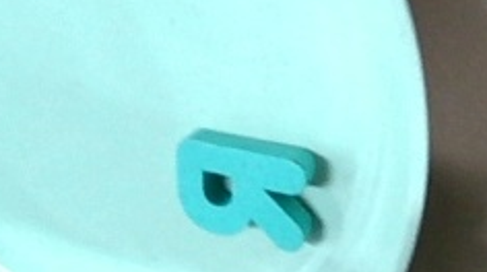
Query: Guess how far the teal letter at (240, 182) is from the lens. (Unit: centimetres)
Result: 19.3 centimetres
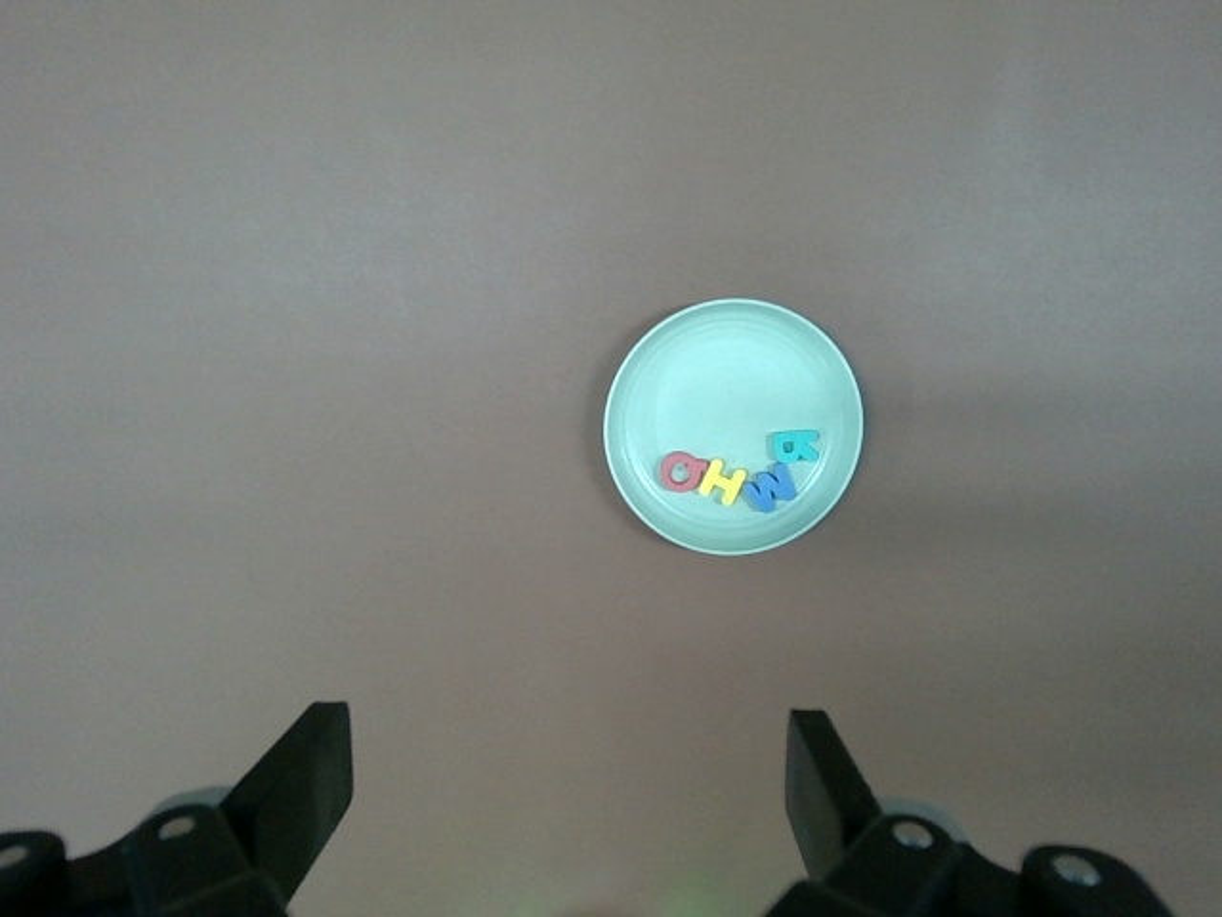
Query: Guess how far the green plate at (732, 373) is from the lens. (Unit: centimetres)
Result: 58.4 centimetres
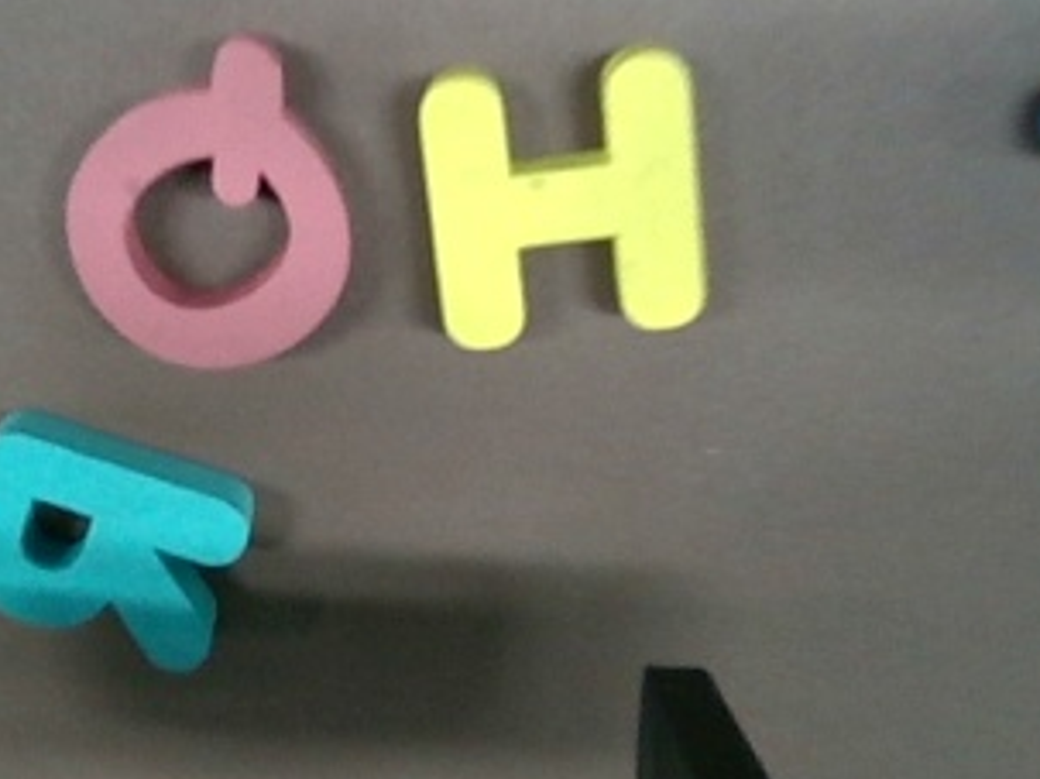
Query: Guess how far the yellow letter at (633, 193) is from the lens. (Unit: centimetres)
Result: 14.3 centimetres
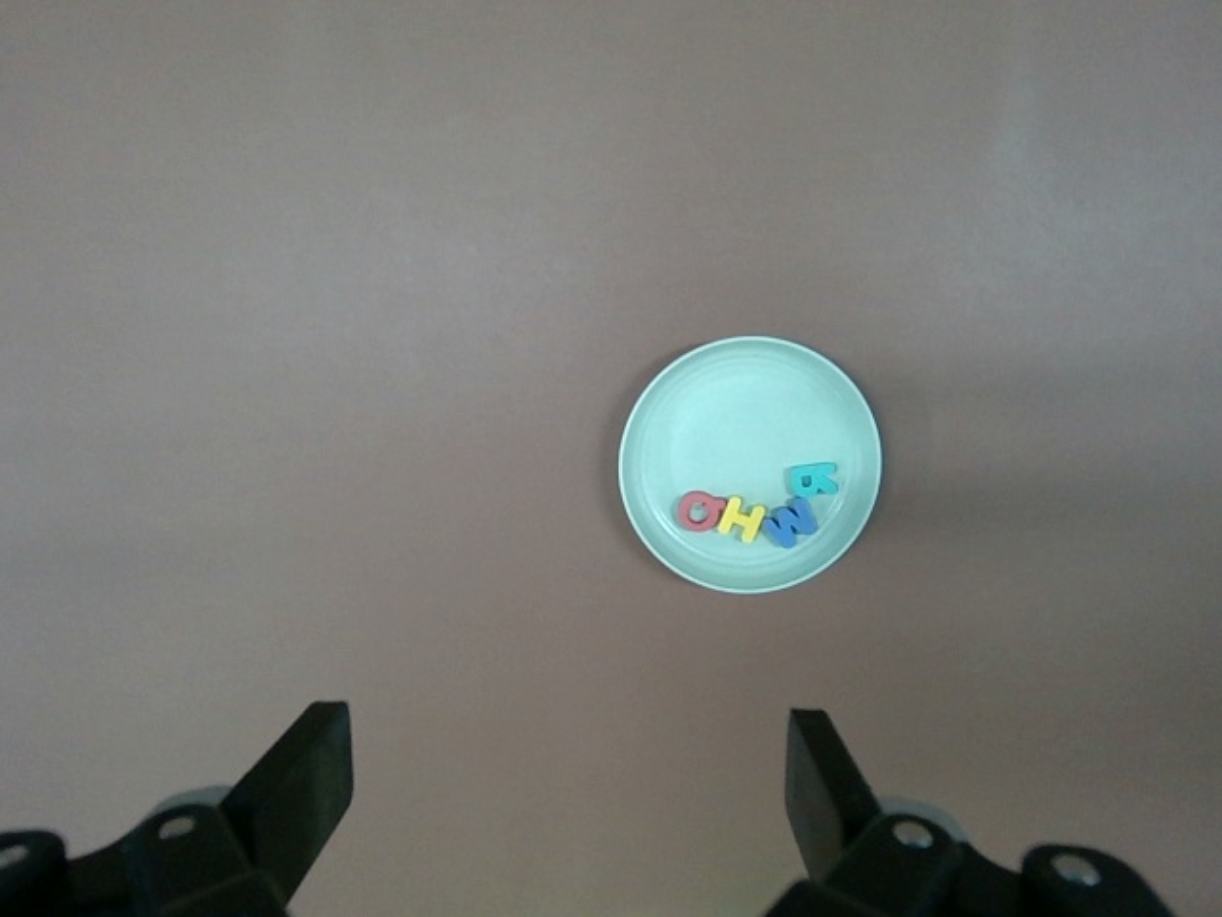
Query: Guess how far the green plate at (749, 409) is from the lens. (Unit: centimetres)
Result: 57.9 centimetres
